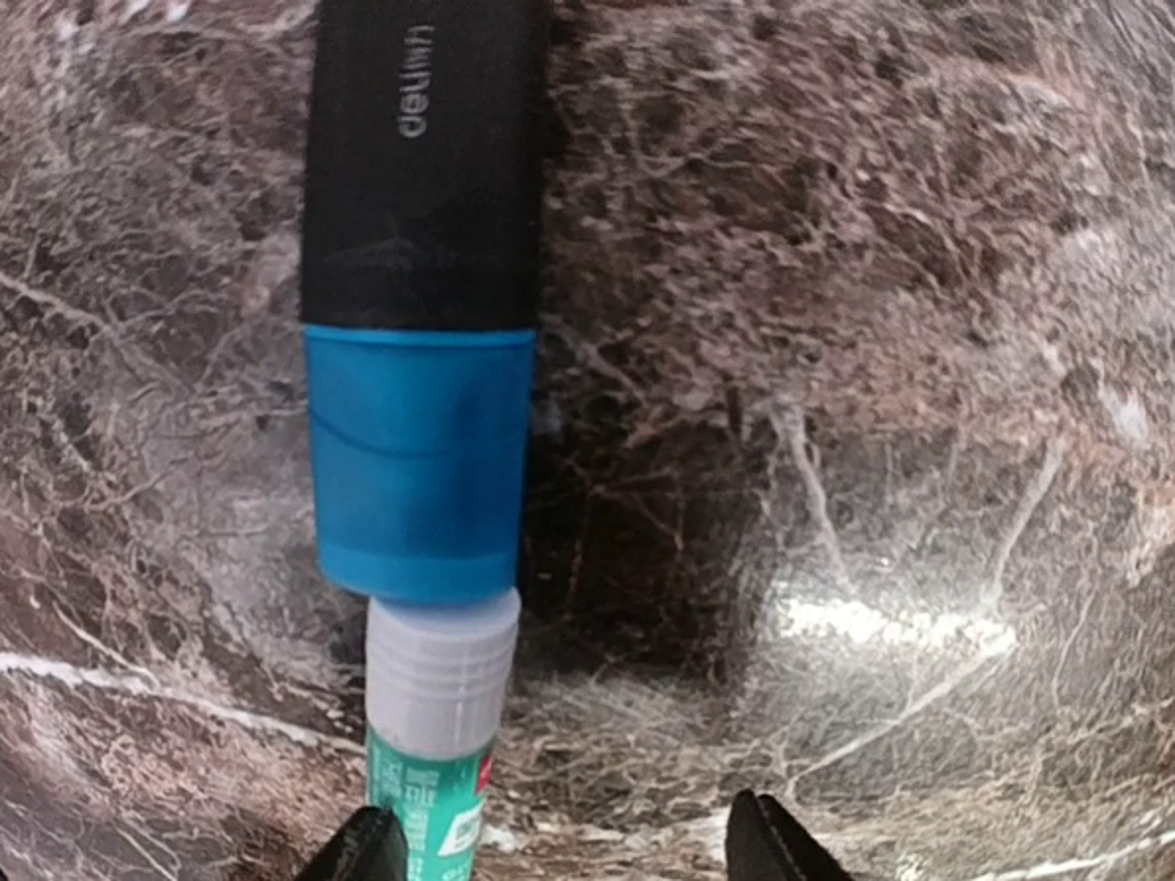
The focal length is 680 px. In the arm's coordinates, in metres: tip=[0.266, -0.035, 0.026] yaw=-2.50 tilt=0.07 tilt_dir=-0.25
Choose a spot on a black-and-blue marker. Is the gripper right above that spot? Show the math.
Black-and-blue marker: pixel (420, 298)
Where the gripper would land: (572, 757)
Offset right in the picture ~ -0.014 m
Offset up in the picture ~ 0.077 m
Picture right, in the arm's axes = (cos(yaw), sin(yaw)) = (cos(-2.50), sin(-2.50)) = (-0.801, -0.598)
Picture up, in the arm's axes = (-sin(yaw), cos(yaw)) = (0.598, -0.801)
Move = offset right * picture right + offset up * picture up = -0.014 * (-0.801, -0.598) + 0.077 * (0.598, -0.801) = (0.057, -0.053) m
New position = tip + move = (0.266, -0.035) + (0.057, -0.053) = (0.323, -0.088) m
Length of the move = sqrt(0.057**2 + (-0.053)**2) = 0.078 m
Lined up (within 0.02 m)? 0.078 >= 0.02, so no
